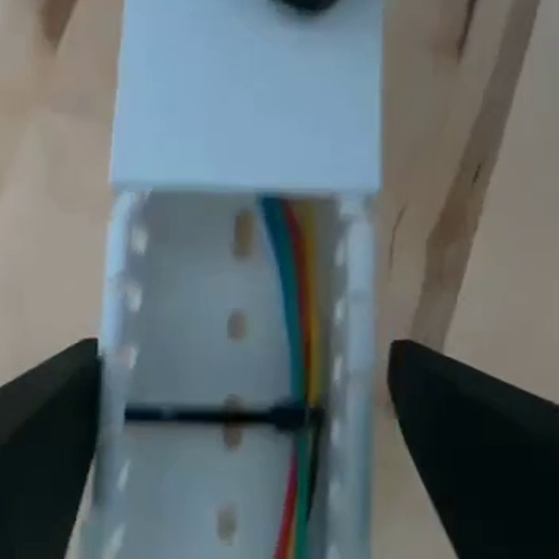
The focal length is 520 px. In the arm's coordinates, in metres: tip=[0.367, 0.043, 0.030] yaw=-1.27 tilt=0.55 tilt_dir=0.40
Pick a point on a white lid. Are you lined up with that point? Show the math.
White lid: at (246, 105)
Spot straight below the gripper: (253, 370)
Error right in the image ~ -0.001 m
Error up in the image ~ 0.051 m
Image right, in the arm's axes = (cos(yaw), sin(yaw)) = (cos(-1.27), sin(-1.27)) = (0.296, -0.955)
Image up, in the arm's axes = (-sin(yaw), cos(yaw)) = (0.955, 0.296)
Move = error right * image right + error up * image up = -0.001 * (0.296, -0.955) + 0.051 * (0.955, 0.296) = (0.048, 0.016) m
Target = tip + move = (0.367, 0.043) + (0.048, 0.016) = (0.415, 0.059) m
Distance to move = sqrt(0.048**2 + 0.016**2) = 0.051 m
Lined up (within 0.02 m)? 0.051 >= 0.02, so no
